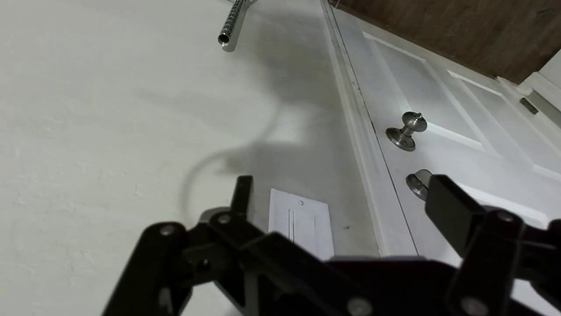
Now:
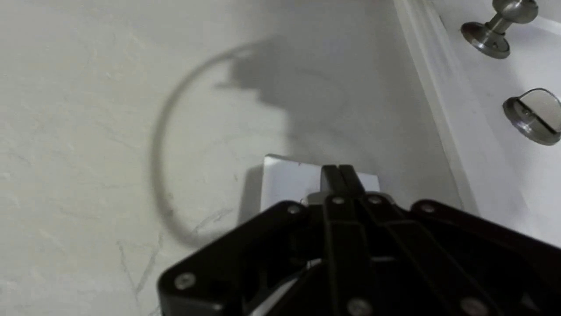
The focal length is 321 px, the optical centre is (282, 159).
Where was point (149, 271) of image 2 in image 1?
hidden
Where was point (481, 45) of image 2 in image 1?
[397, 143]
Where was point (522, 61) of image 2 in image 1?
[423, 154]
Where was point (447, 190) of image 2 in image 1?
[365, 216]
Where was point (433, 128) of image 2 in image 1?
[361, 185]
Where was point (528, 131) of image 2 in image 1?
[420, 194]
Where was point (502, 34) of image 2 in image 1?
[409, 136]
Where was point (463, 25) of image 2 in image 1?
[387, 129]
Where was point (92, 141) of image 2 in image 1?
[188, 171]
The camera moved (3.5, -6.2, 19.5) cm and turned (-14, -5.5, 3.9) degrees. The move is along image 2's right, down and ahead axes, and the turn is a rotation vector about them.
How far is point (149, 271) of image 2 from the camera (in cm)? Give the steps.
In image 1: hidden, so can't triangulate
Depth ≈ 15.7 cm
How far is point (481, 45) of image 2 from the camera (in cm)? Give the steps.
In image 1: (397, 143)
Lens distortion: small
Corrected for the turn = (397, 143) rotated by (14, 5.5, -3.9) degrees = (435, 50)
Shift in x = 435 − 481 = -46 px
Pixels from centre = 435 − 282 = 153 px
Depth = (focal length × move right − pixels from centre × move ahead) ÷ shift = (321 × 3.5 − 153 × 19.5) ÷ (-46) = (1123.5 − 2983.5) ÷ (-46) = -1860 ÷ (-46) = 40.4 cm
